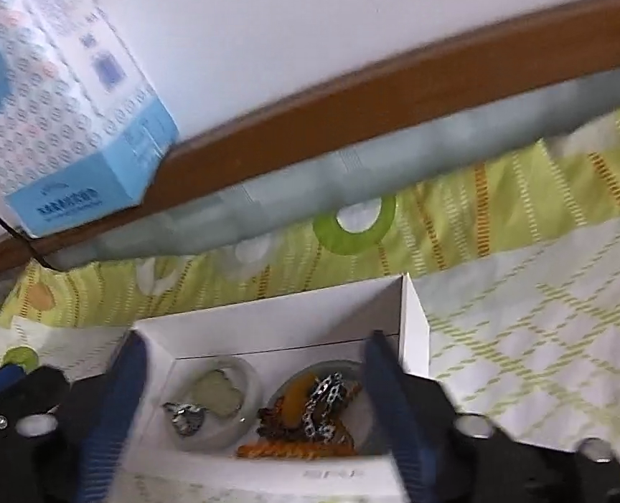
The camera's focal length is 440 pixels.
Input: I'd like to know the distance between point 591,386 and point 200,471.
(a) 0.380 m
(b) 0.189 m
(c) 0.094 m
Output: (b) 0.189 m
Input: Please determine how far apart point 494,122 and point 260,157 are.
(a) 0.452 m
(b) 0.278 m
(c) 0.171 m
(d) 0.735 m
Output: (c) 0.171 m
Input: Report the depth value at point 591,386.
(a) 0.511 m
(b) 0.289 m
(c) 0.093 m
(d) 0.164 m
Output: (d) 0.164 m
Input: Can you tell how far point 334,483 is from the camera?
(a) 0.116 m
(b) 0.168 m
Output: (b) 0.168 m
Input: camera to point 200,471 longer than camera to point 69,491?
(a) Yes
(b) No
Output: (a) Yes
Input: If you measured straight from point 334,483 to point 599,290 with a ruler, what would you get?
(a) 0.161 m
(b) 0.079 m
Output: (a) 0.161 m
